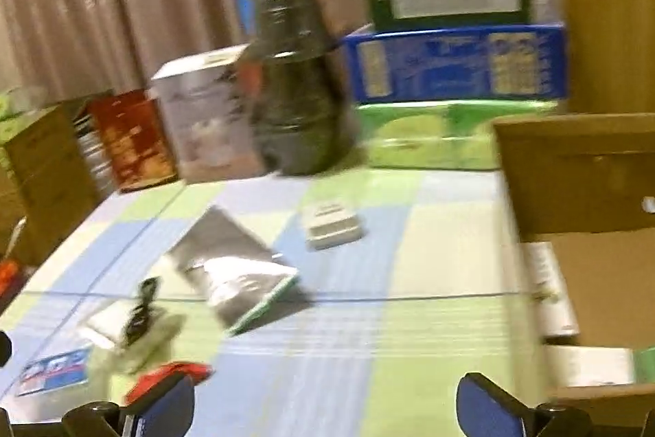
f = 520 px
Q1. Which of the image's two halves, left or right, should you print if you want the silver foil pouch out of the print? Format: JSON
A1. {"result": "right"}

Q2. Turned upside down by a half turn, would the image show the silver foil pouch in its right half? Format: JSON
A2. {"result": "yes"}

